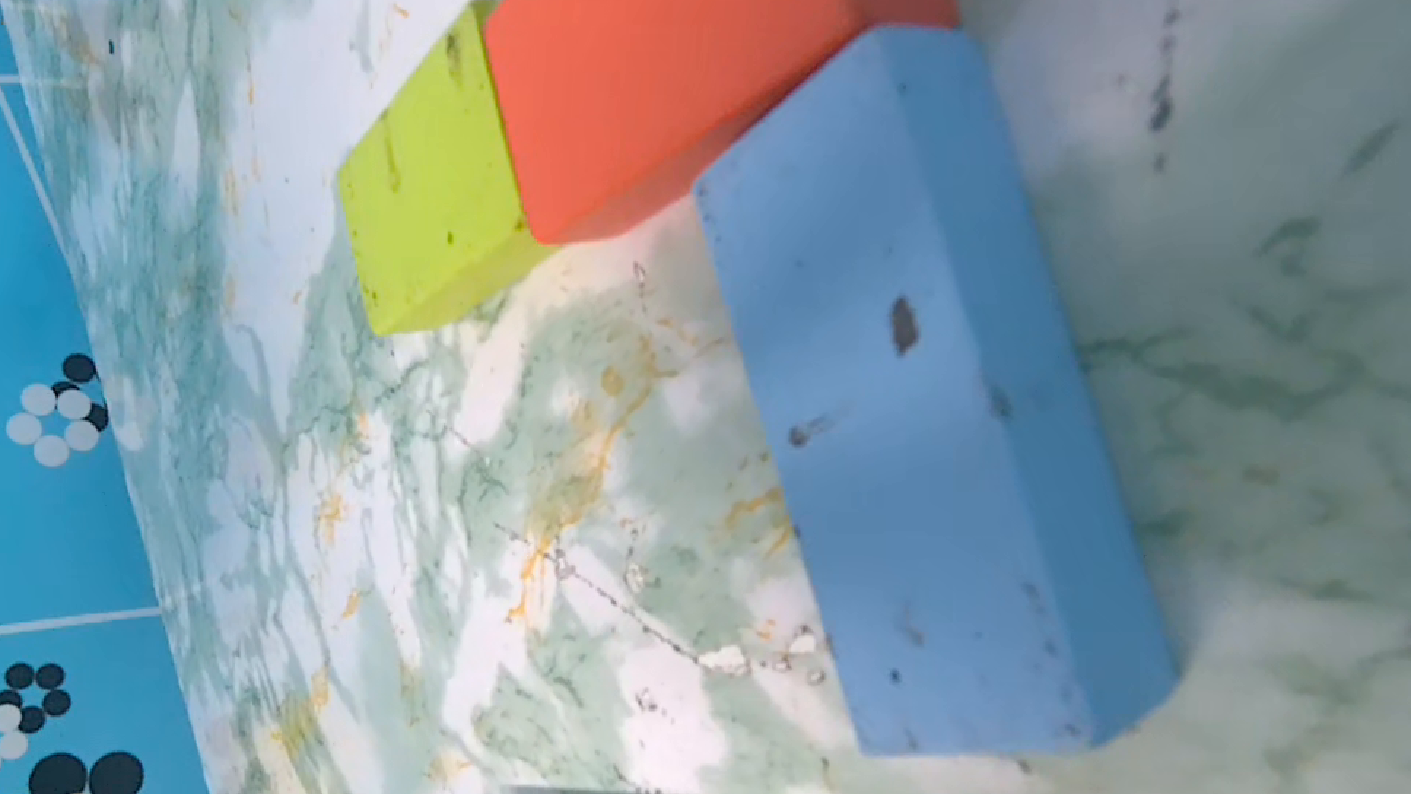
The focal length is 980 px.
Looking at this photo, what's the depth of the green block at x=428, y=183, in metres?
0.154
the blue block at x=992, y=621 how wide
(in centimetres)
3.0
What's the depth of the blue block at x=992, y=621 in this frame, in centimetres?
8.7
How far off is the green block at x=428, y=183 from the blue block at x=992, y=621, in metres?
0.109
